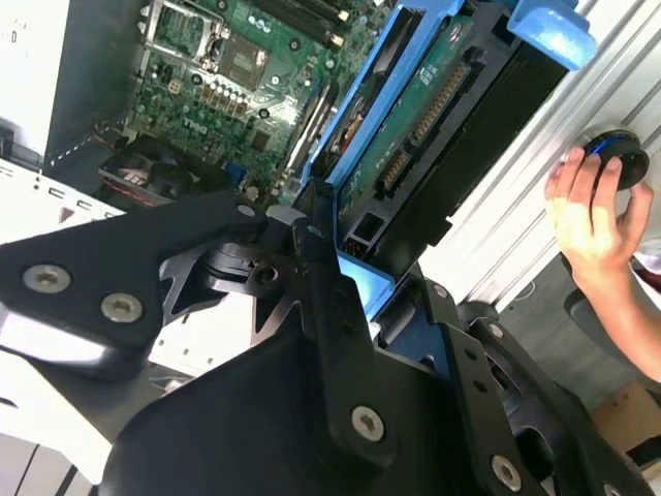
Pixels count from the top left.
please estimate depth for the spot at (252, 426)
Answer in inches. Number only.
2.5
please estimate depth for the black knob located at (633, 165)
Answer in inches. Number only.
16.4
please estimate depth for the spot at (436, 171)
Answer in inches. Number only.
4.6
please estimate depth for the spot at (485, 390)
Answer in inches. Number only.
3.4
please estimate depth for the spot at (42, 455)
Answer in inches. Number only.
44.9
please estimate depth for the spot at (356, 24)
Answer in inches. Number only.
15.1
